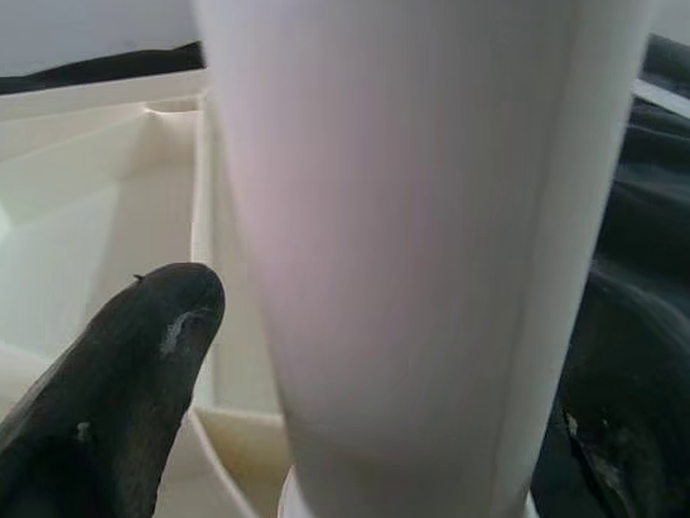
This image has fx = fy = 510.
sensor-to-pixel x=544, y=394 distance - 72 millimeters
pixel x=609, y=383 distance to camera - 66 millimeters
camera-to-pixel x=512, y=480 distance - 69 millimeters
depth at pixel x=549, y=359 - 70 millimeters
pixel x=512, y=480–pixel x=8, y=210 distance - 267 millimeters
pixel x=315, y=457-pixel x=8, y=210 closer to camera - pixel x=315, y=457
true distance pixel x=609, y=383 to pixel x=544, y=394 - 9 millimeters
